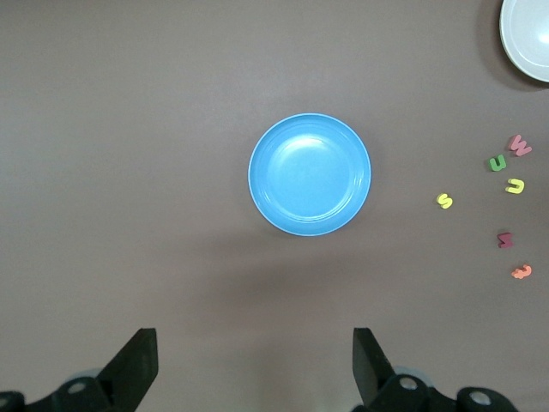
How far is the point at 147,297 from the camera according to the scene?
596 mm

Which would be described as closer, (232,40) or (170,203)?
(232,40)

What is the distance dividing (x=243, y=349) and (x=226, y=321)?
0.207ft

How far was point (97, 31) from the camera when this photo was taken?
0.523 m

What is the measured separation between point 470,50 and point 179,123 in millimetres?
481

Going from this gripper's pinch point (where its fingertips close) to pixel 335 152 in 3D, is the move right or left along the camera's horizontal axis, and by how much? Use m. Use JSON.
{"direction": "right", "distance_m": 0.107}

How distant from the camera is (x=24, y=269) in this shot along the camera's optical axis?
1.934 feet

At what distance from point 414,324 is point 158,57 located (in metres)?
0.637

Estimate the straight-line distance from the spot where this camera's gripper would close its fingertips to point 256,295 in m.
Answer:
0.441

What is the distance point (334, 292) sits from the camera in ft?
1.943

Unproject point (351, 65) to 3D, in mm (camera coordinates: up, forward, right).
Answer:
(230, 529, 119)

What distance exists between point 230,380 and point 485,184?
576mm

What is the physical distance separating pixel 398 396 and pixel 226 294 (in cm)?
52.1

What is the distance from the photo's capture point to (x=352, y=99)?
538mm

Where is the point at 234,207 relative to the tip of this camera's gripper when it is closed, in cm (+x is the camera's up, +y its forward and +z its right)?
(6.6, 40.4, -6.2)

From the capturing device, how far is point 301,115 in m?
0.517

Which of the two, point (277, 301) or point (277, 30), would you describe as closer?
point (277, 30)

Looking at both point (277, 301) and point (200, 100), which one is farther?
point (277, 301)

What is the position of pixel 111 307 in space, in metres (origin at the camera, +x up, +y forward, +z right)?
(-0.178, 0.600, -0.300)

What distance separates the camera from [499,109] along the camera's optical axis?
538 mm

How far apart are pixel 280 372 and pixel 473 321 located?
14.40 inches

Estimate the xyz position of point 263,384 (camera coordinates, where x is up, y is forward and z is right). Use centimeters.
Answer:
(-33.0, 62.4, -2.5)

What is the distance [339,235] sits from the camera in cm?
57.6

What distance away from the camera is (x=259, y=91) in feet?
1.762

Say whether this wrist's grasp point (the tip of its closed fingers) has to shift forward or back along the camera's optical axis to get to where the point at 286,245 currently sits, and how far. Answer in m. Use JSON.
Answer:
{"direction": "forward", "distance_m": 0.415}
